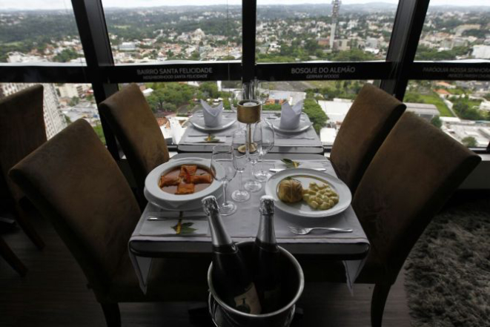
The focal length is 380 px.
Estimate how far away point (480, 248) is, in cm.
197.1
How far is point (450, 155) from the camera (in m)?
1.148
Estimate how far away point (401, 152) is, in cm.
133.3
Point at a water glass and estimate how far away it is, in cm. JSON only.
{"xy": [239, 163], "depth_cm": 122.6}
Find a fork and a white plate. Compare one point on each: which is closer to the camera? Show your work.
Fork: at (309, 230), depth ≈ 112.4 cm
White plate: at (305, 182), depth ≈ 131.6 cm
Depths: 112.4 < 131.6
Answer: fork
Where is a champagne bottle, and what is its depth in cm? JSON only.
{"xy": [230, 266], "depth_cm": 78.4}
